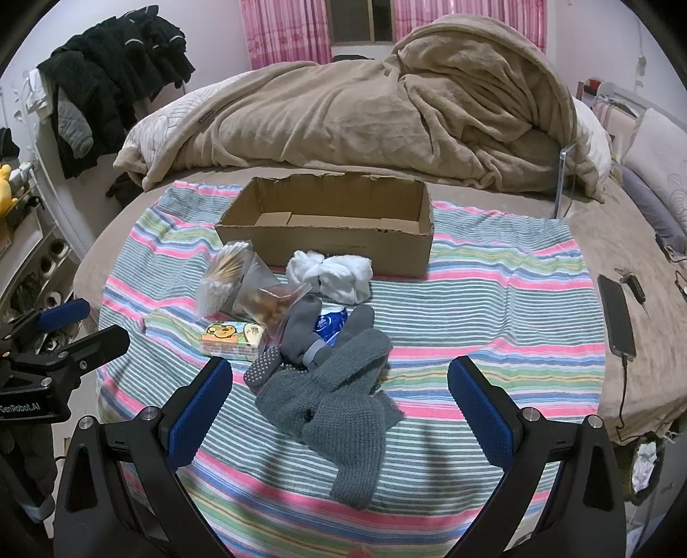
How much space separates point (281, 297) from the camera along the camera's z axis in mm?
264

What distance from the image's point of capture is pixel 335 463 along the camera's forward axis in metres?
0.15

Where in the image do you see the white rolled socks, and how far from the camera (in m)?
(331, 273), 0.263 m

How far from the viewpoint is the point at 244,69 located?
2.12 meters

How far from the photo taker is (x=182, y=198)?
0.44 metres

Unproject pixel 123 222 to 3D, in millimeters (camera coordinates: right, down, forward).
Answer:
(-579, -160, 522)

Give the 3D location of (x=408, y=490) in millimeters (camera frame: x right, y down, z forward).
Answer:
(47, 143, 135)

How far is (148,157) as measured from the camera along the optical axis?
0.56m

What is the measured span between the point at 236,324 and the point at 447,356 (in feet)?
0.71

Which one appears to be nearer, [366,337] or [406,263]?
[366,337]

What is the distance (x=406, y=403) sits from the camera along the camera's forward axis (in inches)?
7.11

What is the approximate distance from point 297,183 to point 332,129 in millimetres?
226

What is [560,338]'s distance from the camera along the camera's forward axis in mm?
233

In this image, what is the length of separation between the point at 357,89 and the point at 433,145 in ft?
0.75

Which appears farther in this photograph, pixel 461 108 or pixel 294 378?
pixel 461 108

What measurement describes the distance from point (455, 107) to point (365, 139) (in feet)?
0.67

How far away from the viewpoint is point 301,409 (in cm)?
16.0

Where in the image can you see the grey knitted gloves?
[339, 408]

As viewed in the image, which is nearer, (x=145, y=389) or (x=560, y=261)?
(x=145, y=389)
